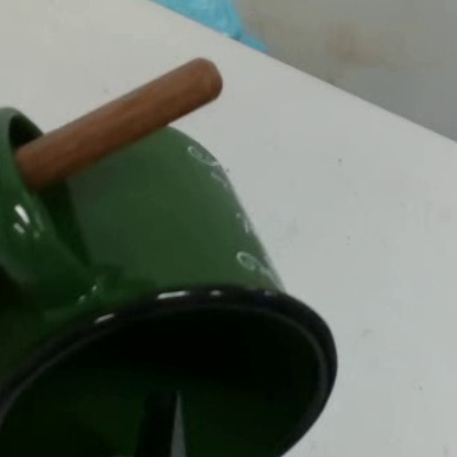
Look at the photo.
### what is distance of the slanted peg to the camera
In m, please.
0.169 meters.

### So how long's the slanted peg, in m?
0.045 meters.

